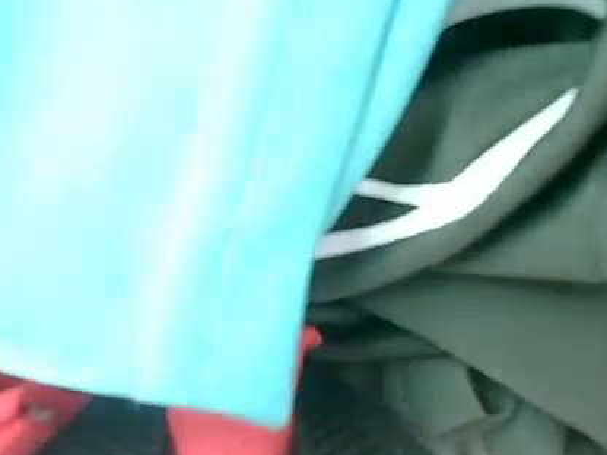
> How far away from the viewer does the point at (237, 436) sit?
The depth is 10.5 centimeters.
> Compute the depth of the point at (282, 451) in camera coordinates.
Depth: 10.5 centimeters.
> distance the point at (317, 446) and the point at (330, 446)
Estimated: 0.2 centimeters.
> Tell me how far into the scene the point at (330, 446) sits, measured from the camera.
That's 10.0 centimeters.
